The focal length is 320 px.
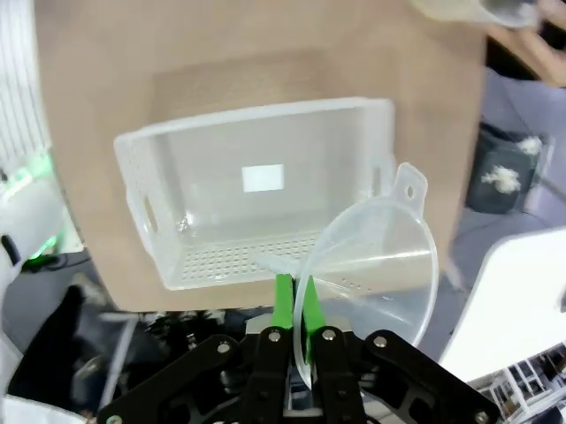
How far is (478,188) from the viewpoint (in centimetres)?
94.9

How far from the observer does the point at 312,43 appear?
330 millimetres

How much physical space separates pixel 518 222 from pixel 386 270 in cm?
175.1

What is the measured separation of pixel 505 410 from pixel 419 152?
3.625m

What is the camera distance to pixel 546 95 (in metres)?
1.085

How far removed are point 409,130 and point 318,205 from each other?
0.162 m

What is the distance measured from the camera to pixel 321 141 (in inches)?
15.58

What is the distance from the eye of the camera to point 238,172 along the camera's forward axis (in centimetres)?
41.0

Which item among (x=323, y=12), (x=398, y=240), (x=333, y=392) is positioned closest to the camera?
(x=333, y=392)

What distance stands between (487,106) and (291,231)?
1.184 meters

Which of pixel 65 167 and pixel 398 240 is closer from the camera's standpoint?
pixel 398 240

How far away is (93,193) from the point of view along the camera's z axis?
15.96 inches

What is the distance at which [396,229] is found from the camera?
169 millimetres

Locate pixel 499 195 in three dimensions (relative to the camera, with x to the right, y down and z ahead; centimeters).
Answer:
(76.6, -7.2, 96.8)

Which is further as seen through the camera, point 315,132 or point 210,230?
point 210,230

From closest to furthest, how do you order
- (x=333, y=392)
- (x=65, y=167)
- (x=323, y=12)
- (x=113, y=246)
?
(x=333, y=392) → (x=323, y=12) → (x=65, y=167) → (x=113, y=246)

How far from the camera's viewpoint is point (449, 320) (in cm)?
179.2

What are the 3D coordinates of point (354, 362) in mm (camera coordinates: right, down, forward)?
(23, 49, 98)

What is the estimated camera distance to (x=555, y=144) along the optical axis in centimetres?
120.9

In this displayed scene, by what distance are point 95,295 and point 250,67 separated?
1962mm

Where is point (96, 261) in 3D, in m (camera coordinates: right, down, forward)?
(-0.310, 0.075, 0.465)

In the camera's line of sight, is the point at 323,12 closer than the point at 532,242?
Yes

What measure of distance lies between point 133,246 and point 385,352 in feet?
1.469
